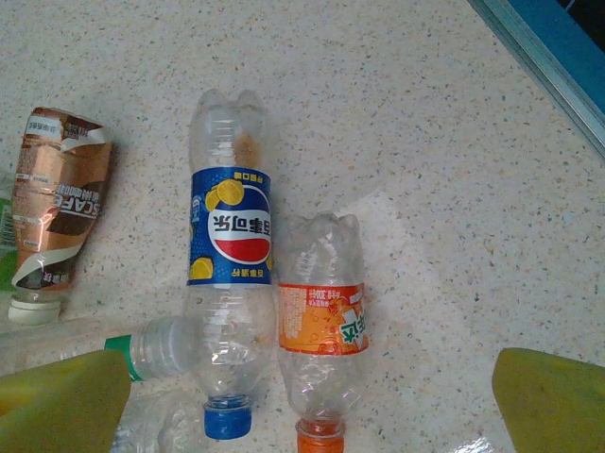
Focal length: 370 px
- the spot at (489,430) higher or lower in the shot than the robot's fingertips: lower
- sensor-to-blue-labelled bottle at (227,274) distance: 231 mm
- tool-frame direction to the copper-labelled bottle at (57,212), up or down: down
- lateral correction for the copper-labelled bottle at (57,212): 186 mm left
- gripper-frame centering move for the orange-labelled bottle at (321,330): 9 mm right, 78 mm down
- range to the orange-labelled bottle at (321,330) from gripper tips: 128 mm
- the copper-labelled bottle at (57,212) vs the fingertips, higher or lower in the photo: higher
